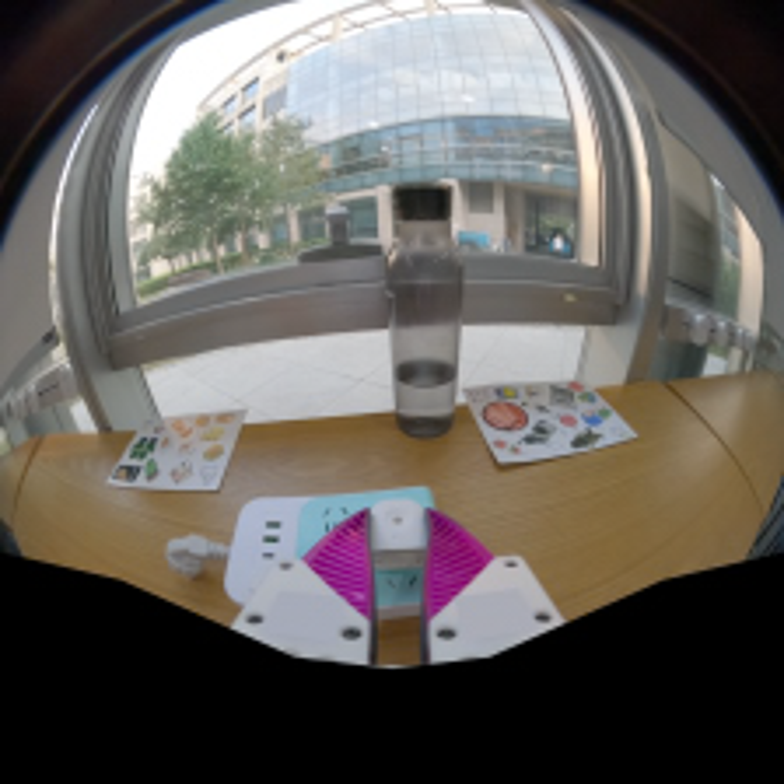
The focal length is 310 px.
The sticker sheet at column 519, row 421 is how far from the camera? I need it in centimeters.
I'd estimate 34.3 centimetres.
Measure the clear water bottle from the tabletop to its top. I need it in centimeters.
I'd say 24.4 centimetres.
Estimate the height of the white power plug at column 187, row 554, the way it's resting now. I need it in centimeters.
It stands 4.1 centimetres high.
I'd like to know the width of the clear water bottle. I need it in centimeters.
6.1 centimetres wide.
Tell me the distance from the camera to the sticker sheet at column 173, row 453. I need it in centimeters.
It's roughly 31.4 centimetres from the lens.
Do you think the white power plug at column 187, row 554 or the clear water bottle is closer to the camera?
The white power plug is closer.
